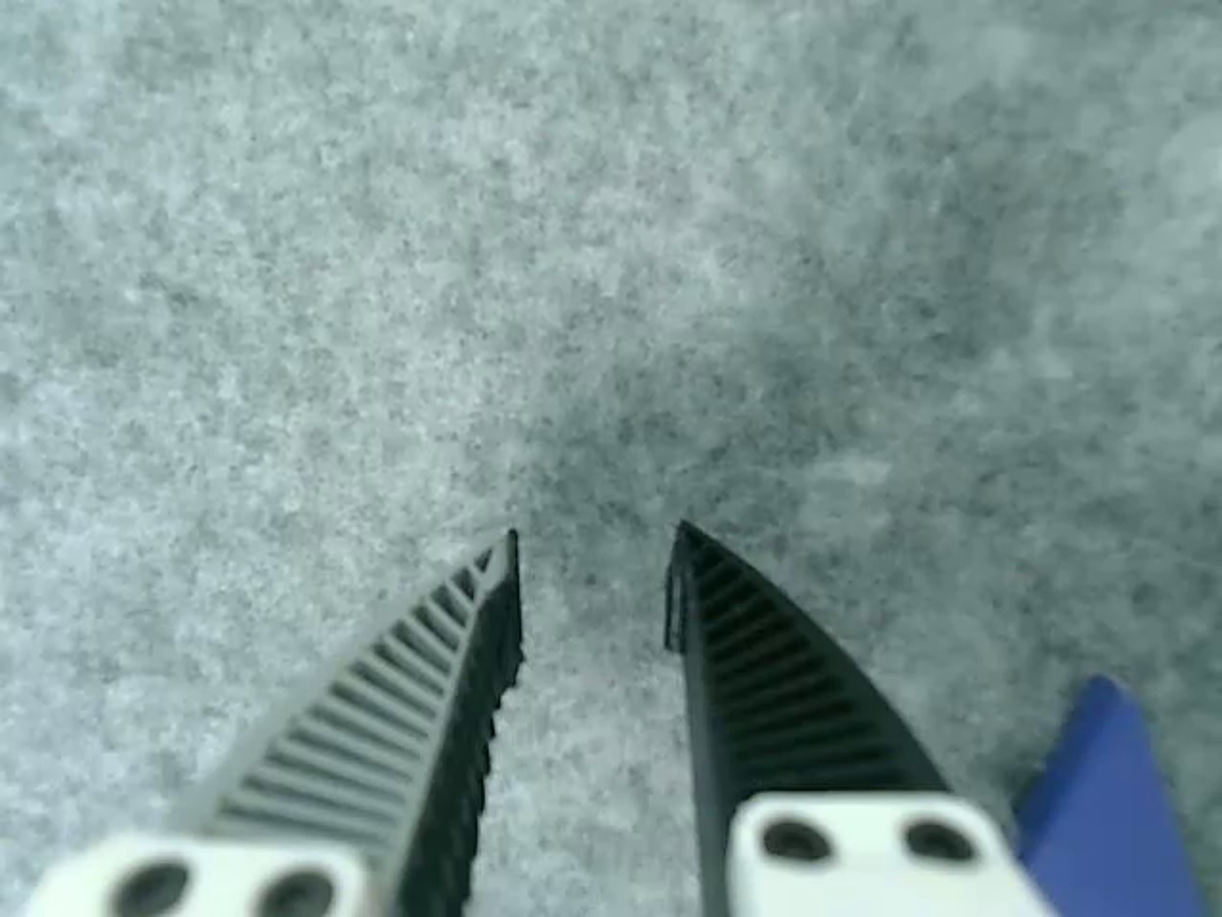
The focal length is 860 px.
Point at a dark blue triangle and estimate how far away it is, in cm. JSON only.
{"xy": [1108, 805], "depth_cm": 11.7}
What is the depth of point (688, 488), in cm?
12.5
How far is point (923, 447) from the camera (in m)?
0.121
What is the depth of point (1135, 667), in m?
0.123
